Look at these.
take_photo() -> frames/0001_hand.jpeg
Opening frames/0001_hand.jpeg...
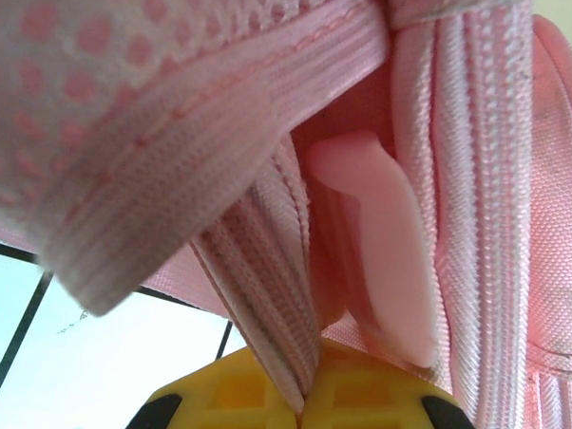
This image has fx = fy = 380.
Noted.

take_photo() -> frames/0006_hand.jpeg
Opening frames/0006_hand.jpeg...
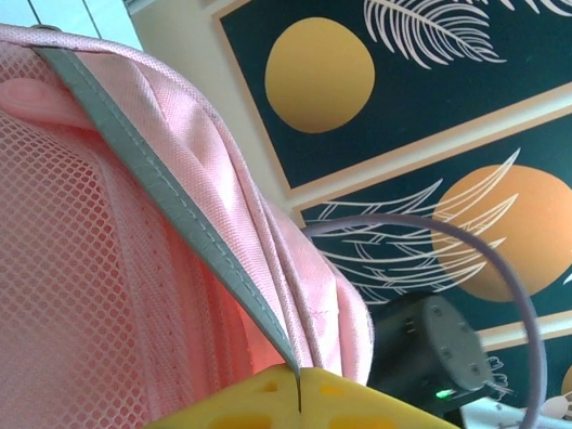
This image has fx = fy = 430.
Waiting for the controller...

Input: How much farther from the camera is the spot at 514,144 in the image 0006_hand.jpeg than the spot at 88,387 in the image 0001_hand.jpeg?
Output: 47.6 cm.
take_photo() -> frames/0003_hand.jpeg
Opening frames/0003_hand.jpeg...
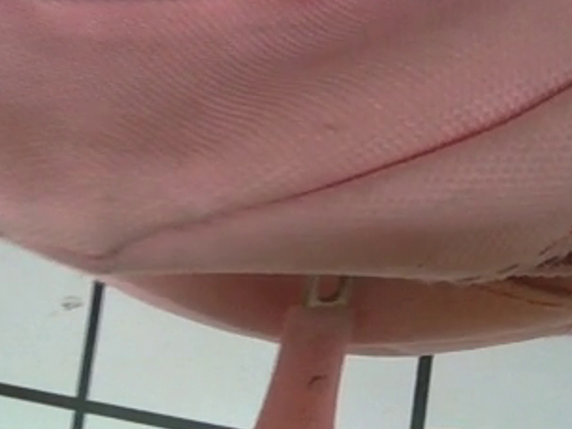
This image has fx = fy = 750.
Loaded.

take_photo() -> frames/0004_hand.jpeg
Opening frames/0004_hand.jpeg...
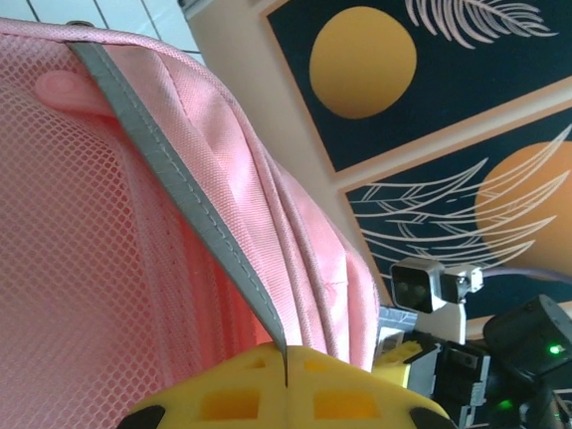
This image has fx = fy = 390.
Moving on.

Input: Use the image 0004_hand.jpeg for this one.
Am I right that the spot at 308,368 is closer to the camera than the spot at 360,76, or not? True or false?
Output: True.
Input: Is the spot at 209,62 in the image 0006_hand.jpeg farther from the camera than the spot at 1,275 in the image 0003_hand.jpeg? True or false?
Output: True.
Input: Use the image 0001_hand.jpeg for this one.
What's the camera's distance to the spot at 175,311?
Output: 19.8 cm.
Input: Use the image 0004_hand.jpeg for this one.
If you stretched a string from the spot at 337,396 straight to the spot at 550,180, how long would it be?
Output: 68.5 cm.
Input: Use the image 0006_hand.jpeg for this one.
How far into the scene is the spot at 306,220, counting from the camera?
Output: 77.3 cm.
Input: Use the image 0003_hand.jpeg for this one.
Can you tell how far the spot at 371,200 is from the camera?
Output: 6.9 cm.
